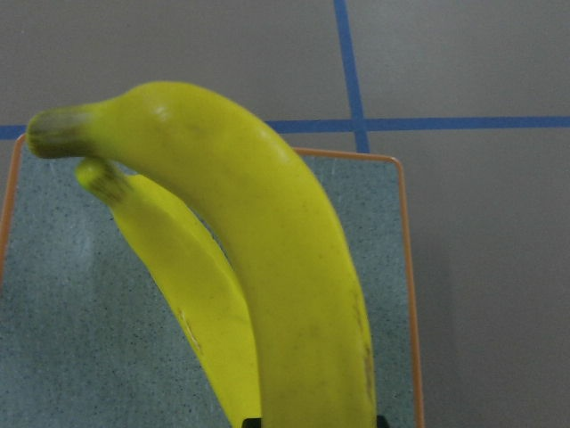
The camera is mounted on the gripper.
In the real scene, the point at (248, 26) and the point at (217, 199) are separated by 26 cm, point to point.
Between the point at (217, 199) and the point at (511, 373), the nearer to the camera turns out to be the point at (217, 199).
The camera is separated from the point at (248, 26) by 32 cm.
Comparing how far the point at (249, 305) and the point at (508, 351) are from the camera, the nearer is the point at (249, 305).
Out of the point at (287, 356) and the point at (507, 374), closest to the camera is the point at (287, 356).
